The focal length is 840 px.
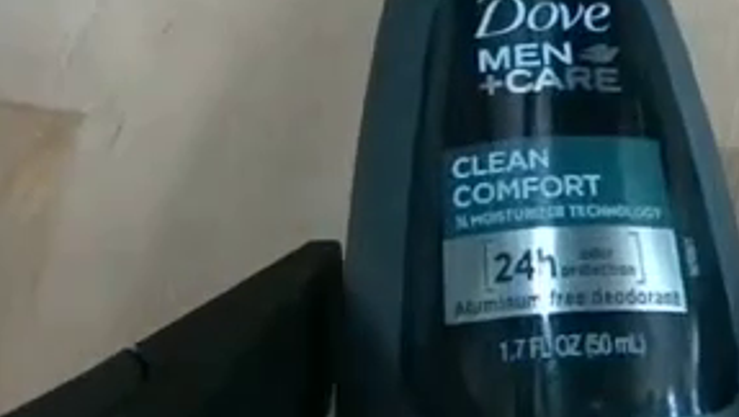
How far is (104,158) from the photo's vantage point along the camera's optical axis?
0.439 feet

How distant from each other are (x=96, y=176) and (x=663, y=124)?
88mm

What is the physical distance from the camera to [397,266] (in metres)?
0.09

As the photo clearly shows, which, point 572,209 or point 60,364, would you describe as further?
point 60,364

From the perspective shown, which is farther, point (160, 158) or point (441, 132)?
point (160, 158)

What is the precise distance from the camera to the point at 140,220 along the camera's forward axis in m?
0.13

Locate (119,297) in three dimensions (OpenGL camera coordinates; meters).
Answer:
(-0.036, -0.013, -0.132)

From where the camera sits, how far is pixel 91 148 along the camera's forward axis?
0.13 metres

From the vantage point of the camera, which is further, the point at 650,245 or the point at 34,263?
the point at 34,263

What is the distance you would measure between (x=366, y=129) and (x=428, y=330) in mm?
25

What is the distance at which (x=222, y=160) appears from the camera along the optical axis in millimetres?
130

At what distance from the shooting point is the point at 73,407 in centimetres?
6.9

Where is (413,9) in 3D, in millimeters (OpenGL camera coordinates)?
(5, 22, -91)

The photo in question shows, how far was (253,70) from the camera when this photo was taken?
12.9 centimetres

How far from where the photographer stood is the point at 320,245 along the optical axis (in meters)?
0.11

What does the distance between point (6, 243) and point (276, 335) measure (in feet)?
0.23

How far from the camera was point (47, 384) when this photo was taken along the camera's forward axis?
0.13 metres

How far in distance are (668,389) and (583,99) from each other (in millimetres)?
29

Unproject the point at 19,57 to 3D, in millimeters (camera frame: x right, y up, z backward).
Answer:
(-53, 24, -138)

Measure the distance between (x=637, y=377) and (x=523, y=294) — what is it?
1.2 centimetres
